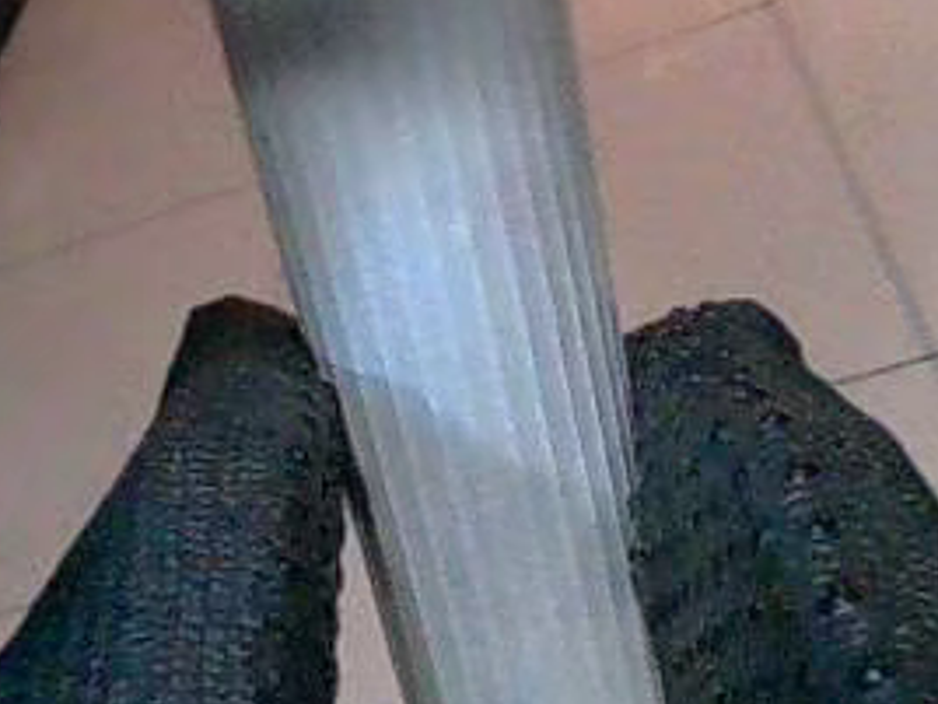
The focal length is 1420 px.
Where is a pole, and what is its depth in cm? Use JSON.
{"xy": [397, 288], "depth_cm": 8.5}
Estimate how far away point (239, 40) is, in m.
0.08
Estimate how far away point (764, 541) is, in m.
0.07
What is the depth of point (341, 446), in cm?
8.9
